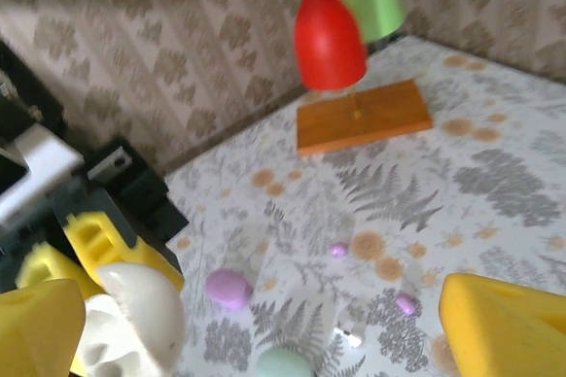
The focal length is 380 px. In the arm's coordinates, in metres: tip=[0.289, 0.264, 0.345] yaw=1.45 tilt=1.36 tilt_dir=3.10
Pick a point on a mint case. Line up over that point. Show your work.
Mint case: pixel (284, 368)
Spot straight below the gripper: below the picture
Offset right in the picture ≈ -0.079 m
Offset up in the picture ≈ 0.109 m
Picture right, in the arm's axes = (cos(yaw), sin(yaw)) = (cos(1.45), sin(1.45)) = (0.121, 0.993)
Picture up, in the arm's axes = (-sin(yaw), cos(yaw)) = (-0.993, 0.121)
Move = offset right × picture right + offset up × picture up = -0.079 × (0.121, 0.993) + 0.109 × (-0.993, 0.121) = (-0.118, -0.065) m
New position = tip + move = (0.289, 0.264) + (-0.118, -0.065) = (0.171, 0.199) m
Distance to move = √((-0.118)² + (-0.065)²) = 0.135 m
Lined up before moving (within 0.02 m)? 0.135 ≥ 0.02, so no
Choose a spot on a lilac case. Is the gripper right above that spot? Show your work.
Lilac case: pixel (228, 288)
Spot straight below the gripper: below the picture
Offset right in the picture ≈ -0.144 m
Offset up in the picture ≈ 0.211 m
Picture right, in the arm's axes = (cos(yaw), sin(yaw)) = (cos(1.45), sin(1.45)) = (0.121, 0.993)
Picture up, in the arm's axes = (-sin(yaw), cos(yaw)) = (-0.993, 0.121)
Move = offset right × picture right + offset up × picture up = -0.144 × (0.121, 0.993) + 0.211 × (-0.993, 0.121) = (-0.227, -0.117) m
New position = tip + move = (0.289, 0.264) + (-0.227, -0.117) = (0.062, 0.147) m
Distance to move = √((-0.227)² + (-0.117)²) = 0.255 m
Lined up (within 0.02 m)? 0.255 ≥ 0.02, so no
